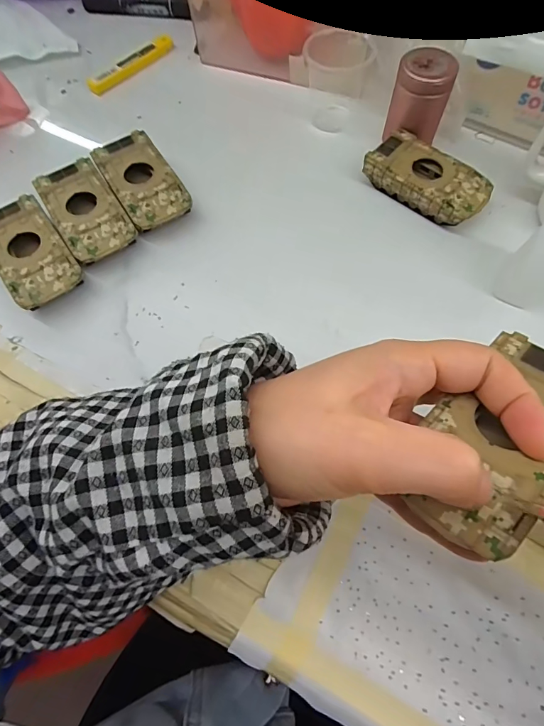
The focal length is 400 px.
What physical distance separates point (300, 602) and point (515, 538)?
131mm

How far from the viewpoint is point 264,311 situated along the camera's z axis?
11.74 inches

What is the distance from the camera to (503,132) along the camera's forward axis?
36.3 centimetres

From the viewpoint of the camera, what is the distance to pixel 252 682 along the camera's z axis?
316 mm

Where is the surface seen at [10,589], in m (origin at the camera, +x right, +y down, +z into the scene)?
(-0.110, 0.095, 0.167)

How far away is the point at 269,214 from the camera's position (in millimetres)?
325

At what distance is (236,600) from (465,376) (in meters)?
0.171

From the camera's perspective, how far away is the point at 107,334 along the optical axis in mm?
292

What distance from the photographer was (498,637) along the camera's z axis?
215 millimetres

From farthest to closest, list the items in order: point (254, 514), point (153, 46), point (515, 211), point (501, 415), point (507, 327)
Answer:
point (153, 46) > point (515, 211) > point (507, 327) > point (501, 415) > point (254, 514)

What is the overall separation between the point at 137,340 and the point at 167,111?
9.71 inches

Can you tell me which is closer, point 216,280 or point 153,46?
point 216,280

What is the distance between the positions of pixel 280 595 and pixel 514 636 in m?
0.127

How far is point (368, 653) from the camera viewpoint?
8.38 inches

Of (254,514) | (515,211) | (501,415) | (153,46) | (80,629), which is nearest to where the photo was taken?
(254,514)

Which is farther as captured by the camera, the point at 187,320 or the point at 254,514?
the point at 187,320

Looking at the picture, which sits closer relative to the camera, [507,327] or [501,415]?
[501,415]

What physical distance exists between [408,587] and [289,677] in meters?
0.080

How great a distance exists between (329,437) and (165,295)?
0.219 meters

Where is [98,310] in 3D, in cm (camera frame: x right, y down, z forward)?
(-13.0, -3.9, 30.0)

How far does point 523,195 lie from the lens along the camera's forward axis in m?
0.335

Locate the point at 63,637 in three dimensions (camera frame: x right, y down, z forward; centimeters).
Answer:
(-10.3, 13.6, 19.8)

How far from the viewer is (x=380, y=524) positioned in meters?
0.238
